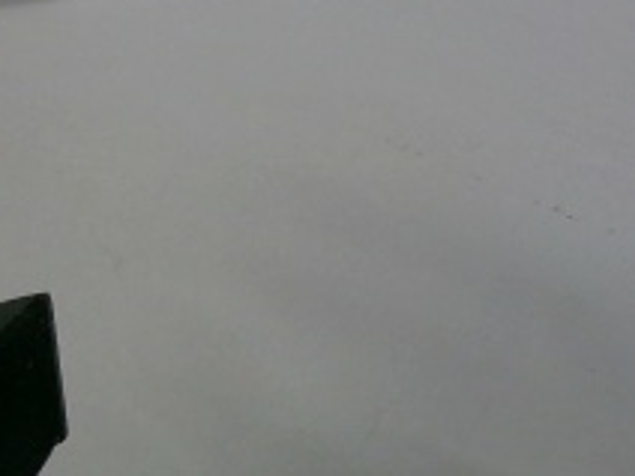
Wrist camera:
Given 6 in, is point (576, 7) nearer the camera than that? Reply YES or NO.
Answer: NO.
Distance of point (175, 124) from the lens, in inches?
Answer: 8 in.
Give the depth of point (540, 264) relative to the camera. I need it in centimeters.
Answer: 17 cm.
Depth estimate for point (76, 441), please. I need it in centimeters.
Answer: 14 cm.
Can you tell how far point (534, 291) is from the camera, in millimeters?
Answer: 160 mm.
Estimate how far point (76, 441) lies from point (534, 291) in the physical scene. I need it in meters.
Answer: 0.11 m.
